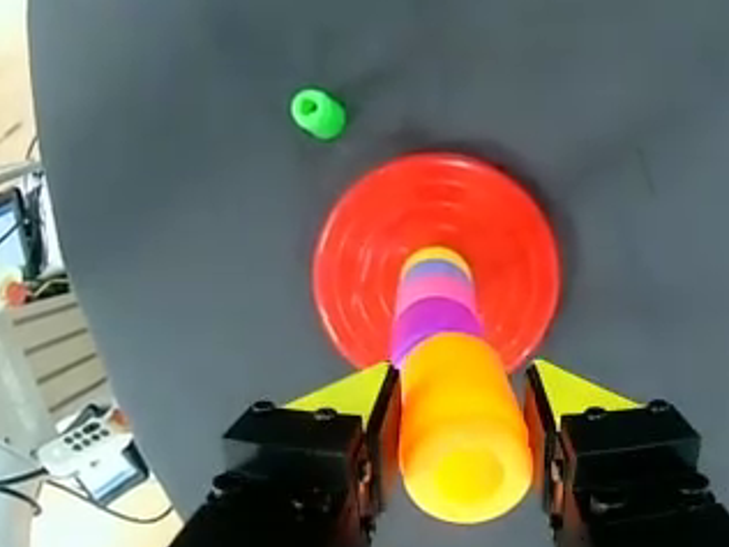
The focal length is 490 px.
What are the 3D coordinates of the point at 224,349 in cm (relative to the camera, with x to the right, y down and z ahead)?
(-11.4, 6.3, 38.2)

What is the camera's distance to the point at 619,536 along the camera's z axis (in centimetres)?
6.0

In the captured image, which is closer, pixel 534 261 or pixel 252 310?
pixel 534 261

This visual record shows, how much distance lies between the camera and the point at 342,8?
0.33 metres

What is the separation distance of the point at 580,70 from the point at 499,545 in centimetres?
40.1

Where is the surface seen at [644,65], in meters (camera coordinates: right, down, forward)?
(0.205, -0.153, 0.295)

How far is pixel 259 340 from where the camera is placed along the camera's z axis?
0.38 meters

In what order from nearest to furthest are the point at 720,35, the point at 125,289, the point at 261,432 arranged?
the point at 261,432 < the point at 720,35 < the point at 125,289

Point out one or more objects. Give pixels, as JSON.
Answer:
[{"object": "orange cylinder", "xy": [462, 441]}]

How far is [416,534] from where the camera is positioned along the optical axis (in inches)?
15.04

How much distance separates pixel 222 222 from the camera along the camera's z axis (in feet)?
1.20

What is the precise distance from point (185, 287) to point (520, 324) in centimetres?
25.8

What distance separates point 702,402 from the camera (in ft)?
1.07

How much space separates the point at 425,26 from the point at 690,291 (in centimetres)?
28.9

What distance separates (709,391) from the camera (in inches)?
12.79

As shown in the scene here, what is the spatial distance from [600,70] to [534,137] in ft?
0.24

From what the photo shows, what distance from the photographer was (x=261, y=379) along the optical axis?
1.248ft

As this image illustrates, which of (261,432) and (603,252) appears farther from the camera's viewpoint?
(603,252)
